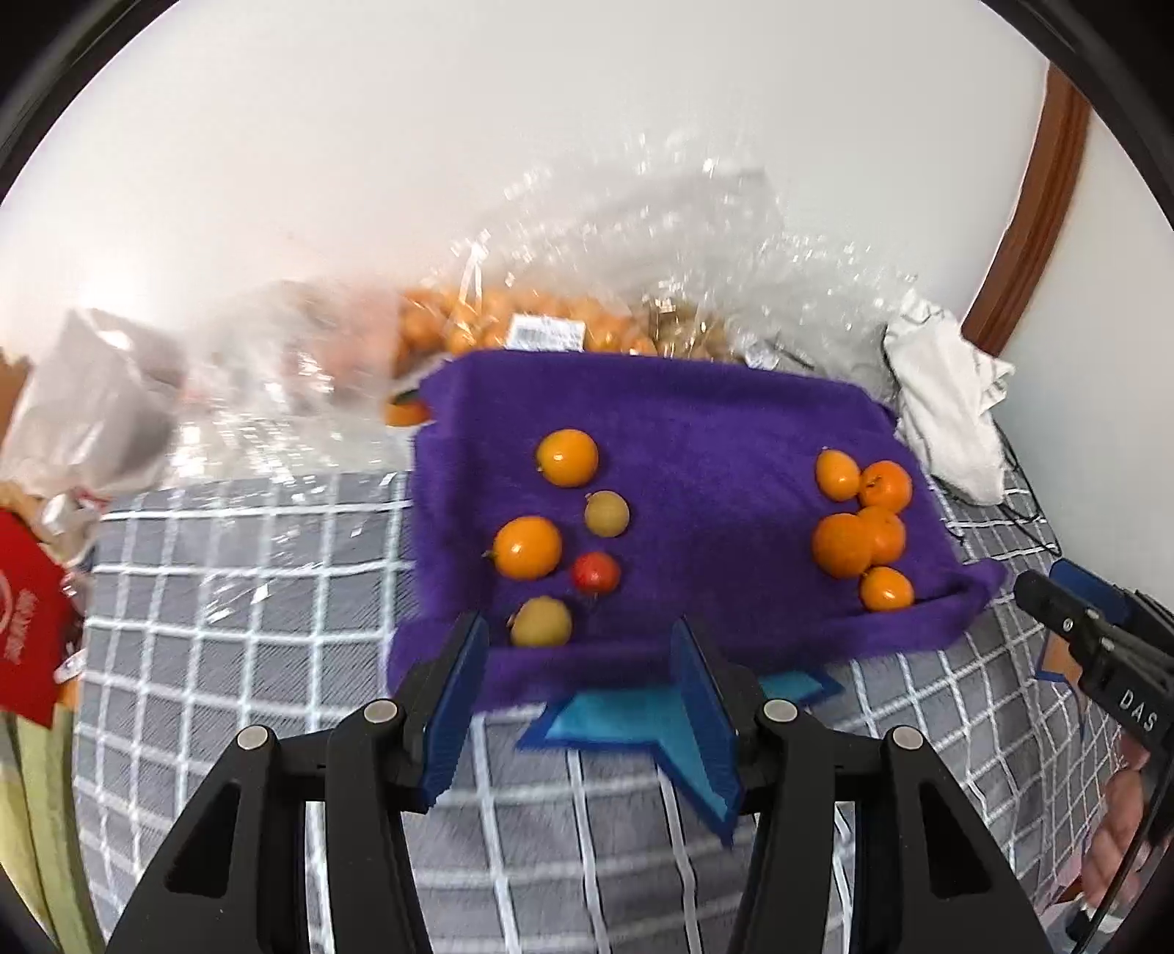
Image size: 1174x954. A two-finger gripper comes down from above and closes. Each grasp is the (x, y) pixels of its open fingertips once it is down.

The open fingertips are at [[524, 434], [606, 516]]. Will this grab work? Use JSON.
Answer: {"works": false, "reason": "blocked"}

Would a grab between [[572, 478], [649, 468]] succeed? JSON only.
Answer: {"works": false, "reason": "finger_hits_object"}

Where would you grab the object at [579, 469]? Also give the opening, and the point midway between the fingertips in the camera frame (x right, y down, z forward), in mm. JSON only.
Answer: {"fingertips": [[525, 474], [605, 465]], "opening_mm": 48, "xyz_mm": [-8, -24, 266]}

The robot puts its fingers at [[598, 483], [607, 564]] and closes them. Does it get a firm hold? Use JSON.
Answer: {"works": false, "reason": "blocked"}

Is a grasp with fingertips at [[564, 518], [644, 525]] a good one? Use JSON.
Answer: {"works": true}

